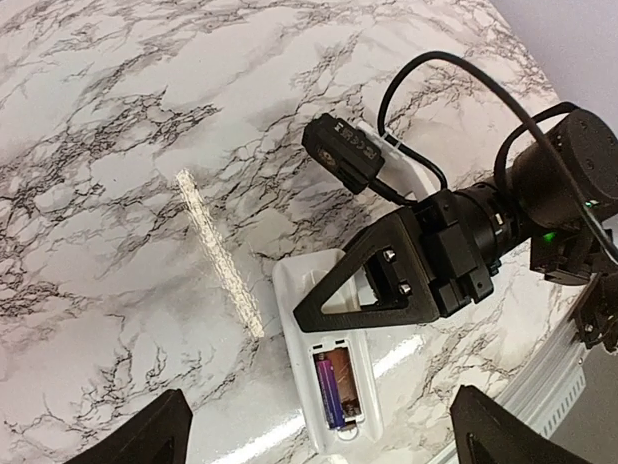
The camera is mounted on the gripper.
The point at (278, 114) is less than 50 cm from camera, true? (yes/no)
yes
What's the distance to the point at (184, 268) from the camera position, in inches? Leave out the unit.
9.7
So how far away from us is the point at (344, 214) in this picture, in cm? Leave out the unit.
29.0
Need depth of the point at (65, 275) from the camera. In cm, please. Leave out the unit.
21.8
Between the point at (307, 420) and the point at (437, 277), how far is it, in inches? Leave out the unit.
4.6
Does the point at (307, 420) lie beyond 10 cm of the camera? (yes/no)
yes
